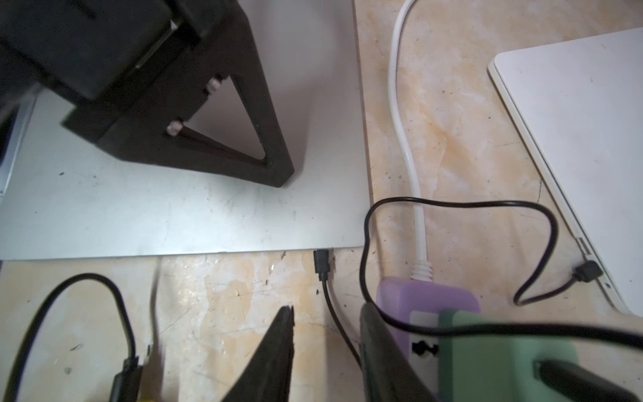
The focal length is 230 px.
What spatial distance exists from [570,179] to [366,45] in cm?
19.5

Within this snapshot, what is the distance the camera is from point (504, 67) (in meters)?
0.200

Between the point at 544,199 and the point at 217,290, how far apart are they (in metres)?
0.255

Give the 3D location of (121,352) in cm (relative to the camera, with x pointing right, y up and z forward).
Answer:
(-11.3, -8.0, 12.5)

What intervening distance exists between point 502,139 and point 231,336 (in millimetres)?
252

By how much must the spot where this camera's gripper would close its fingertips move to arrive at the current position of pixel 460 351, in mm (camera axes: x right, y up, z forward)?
(60, -13, 5)

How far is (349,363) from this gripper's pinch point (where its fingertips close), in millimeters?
62

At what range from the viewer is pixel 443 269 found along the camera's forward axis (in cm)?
15.9

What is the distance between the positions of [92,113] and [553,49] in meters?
0.344

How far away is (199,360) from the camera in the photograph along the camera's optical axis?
0.421 feet

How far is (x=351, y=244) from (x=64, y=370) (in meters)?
0.169

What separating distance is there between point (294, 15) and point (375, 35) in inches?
2.96

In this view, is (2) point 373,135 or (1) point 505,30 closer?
(2) point 373,135

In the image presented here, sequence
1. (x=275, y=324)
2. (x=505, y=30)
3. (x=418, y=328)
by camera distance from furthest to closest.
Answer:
(x=505, y=30) > (x=418, y=328) > (x=275, y=324)

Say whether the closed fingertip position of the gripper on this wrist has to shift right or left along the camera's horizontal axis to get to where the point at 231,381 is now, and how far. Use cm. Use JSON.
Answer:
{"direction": "left", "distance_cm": 5.3}

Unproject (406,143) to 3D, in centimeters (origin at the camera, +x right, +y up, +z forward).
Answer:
(6.4, 3.9, 17.4)

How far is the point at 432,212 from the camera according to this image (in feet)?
0.556

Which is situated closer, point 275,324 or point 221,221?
point 275,324

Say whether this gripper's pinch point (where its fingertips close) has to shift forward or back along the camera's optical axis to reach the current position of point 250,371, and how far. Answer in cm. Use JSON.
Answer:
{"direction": "back", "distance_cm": 2.8}

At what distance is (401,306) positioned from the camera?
0.120 m

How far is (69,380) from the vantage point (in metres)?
0.120

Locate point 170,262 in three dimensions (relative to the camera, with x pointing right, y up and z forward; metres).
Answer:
(-0.095, -0.037, 0.140)

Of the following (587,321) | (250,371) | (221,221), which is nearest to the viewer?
(250,371)

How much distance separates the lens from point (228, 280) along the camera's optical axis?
0.141m

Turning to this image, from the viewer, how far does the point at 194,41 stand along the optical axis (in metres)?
0.076

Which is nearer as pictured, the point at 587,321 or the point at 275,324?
the point at 275,324

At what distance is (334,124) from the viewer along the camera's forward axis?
0.540ft
